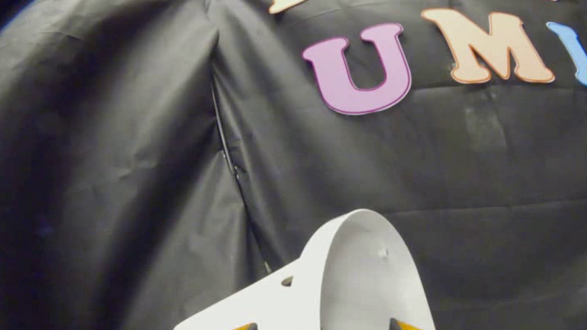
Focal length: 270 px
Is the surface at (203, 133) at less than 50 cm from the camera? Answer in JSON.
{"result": false}

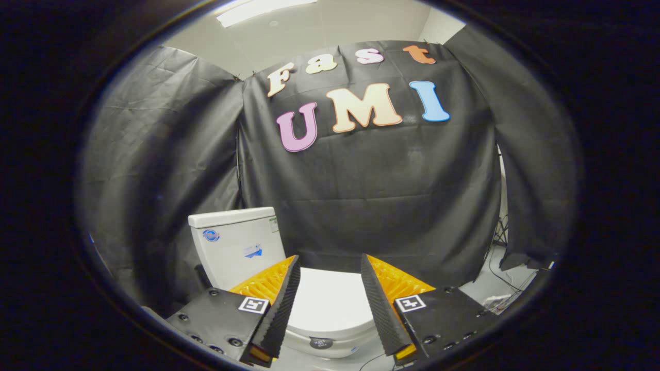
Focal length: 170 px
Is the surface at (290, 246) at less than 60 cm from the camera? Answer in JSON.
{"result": false}

